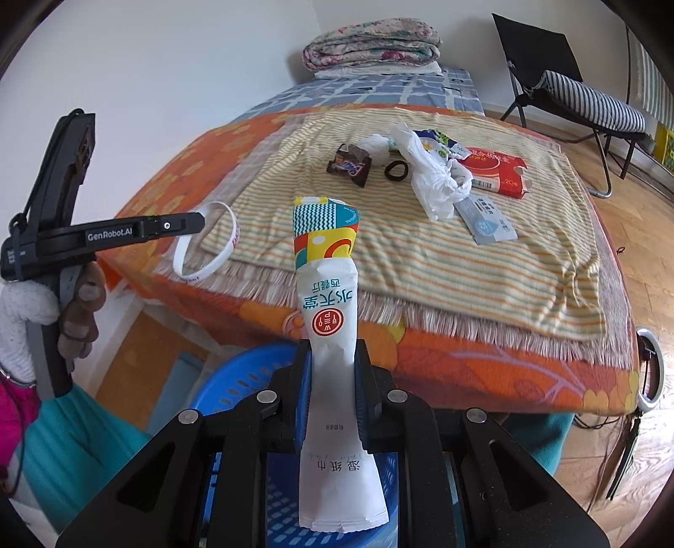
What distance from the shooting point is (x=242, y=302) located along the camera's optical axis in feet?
0.861

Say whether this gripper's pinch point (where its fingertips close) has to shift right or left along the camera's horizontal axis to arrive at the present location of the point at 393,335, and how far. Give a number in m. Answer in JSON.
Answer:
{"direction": "right", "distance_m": 0.051}

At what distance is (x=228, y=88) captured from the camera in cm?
86.5

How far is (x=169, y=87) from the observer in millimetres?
621

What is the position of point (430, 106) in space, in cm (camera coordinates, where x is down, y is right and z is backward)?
(-45.7, 26.1, -53.5)

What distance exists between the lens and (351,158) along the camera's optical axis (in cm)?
33.0

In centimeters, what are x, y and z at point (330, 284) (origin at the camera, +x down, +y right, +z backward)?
(0.2, -0.1, -12.3)

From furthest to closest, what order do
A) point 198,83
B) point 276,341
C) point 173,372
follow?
point 198,83
point 173,372
point 276,341

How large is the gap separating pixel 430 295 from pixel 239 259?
0.706ft

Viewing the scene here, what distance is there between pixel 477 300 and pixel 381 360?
0.334 ft

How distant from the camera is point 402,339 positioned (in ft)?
0.680

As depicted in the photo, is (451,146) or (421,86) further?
(421,86)

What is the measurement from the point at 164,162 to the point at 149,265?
2.119 ft

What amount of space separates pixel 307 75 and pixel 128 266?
159.3cm

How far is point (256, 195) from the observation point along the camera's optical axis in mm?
364

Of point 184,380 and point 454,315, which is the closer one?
point 454,315

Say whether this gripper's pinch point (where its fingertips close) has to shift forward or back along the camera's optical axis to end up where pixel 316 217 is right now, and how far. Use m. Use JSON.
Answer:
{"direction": "forward", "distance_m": 0.023}

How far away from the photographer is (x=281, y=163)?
1.330 ft

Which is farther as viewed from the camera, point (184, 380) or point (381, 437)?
point (184, 380)

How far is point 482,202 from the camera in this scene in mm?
269

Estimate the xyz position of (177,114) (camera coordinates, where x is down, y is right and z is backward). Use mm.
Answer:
(-629, -588, -707)

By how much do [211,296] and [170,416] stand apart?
465 millimetres

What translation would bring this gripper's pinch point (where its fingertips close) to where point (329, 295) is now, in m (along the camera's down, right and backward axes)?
(-0.029, -0.002, 0.008)

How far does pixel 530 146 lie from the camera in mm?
345

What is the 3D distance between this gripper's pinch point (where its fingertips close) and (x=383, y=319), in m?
0.102

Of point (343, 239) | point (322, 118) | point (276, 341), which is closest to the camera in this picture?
point (343, 239)

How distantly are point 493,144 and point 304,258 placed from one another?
440mm
